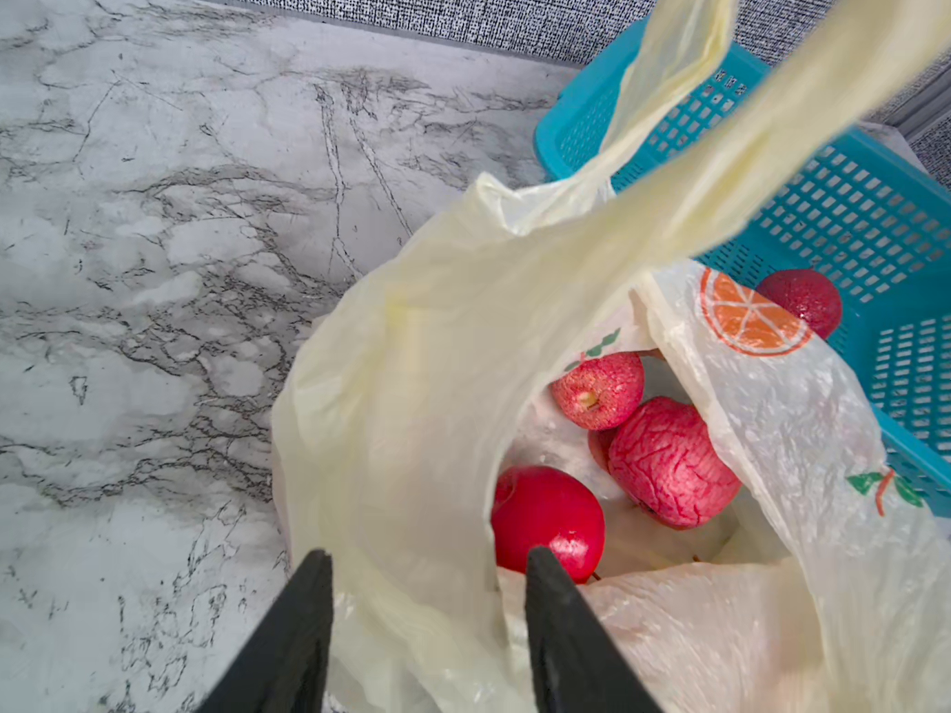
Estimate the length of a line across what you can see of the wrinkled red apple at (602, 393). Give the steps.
True span ~ 4.8 cm
Edges: (558, 405), (643, 382)
Span in the image = sqrt((643 - 558)**2 + (405 - 382)**2) = 88 px
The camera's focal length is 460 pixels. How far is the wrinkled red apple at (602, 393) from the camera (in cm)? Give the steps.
Distance from the camera = focal length * true span / span in the image = 460 * 4.8 / 88 = 25.1 cm
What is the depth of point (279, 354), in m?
0.28
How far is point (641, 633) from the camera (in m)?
0.17
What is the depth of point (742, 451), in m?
0.21
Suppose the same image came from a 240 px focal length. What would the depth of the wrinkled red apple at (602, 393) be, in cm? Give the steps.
Distance from the camera = focal length * true span / span in the image = 240 * 4.8 / 88 = 13.1 cm
